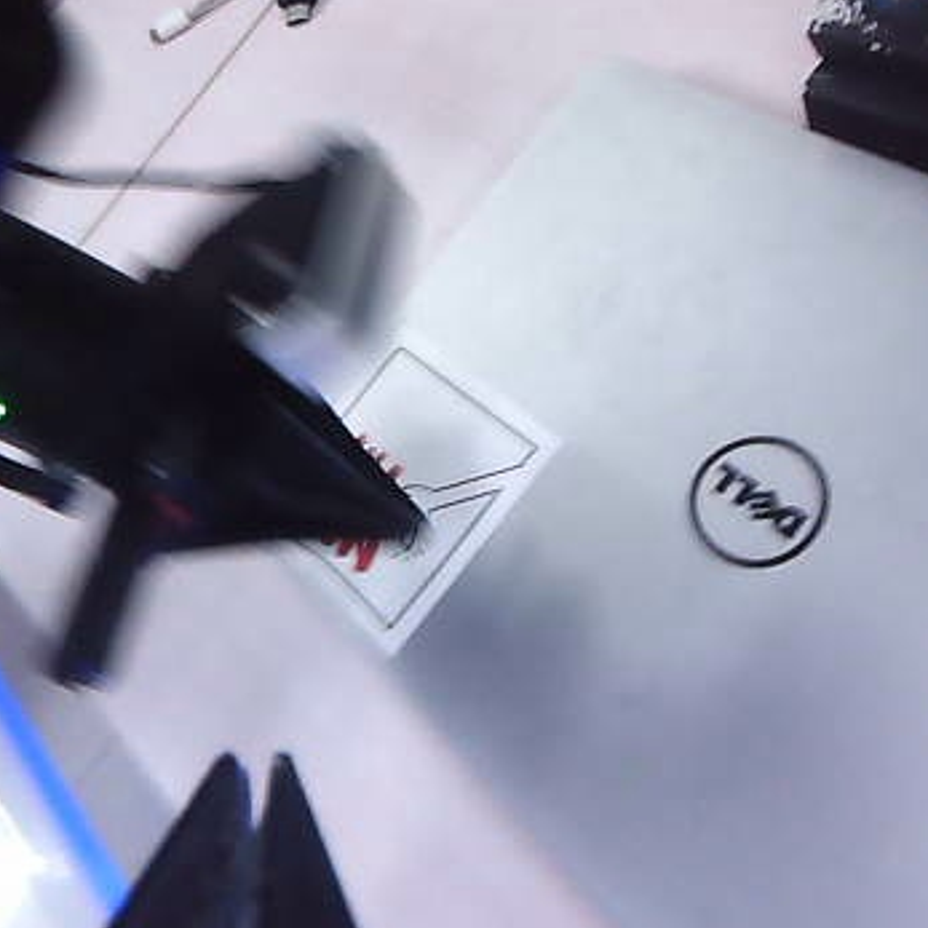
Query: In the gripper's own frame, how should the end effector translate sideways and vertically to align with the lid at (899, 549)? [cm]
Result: 14.8 right and 15.1 down
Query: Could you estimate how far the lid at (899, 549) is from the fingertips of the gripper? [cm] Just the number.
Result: 28.6
